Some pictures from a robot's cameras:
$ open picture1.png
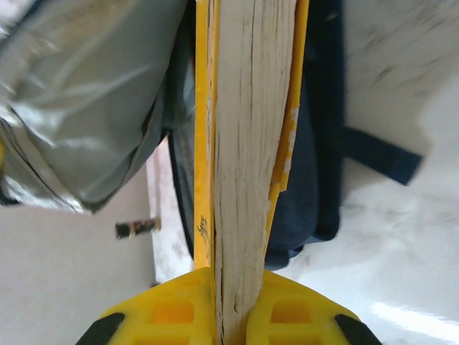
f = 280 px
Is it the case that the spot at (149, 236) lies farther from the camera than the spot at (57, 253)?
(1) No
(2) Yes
(2) Yes
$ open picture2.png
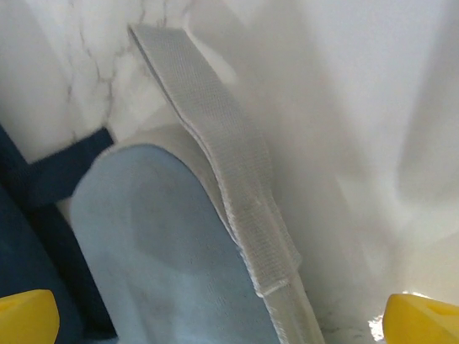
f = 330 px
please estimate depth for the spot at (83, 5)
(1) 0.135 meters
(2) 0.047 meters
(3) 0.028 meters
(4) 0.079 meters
(1) 0.135 meters
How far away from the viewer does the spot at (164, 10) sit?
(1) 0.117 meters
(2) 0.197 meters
(1) 0.117 meters
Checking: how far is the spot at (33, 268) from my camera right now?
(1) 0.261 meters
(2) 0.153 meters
(2) 0.153 meters
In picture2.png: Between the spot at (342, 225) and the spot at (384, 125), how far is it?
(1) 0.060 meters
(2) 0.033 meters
(2) 0.033 meters
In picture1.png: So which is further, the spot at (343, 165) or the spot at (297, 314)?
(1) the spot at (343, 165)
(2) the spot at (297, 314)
(1) the spot at (343, 165)
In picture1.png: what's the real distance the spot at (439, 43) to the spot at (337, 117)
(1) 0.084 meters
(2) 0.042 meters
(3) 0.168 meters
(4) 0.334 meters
(1) 0.084 meters
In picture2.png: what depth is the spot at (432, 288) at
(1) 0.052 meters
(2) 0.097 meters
(2) 0.097 meters
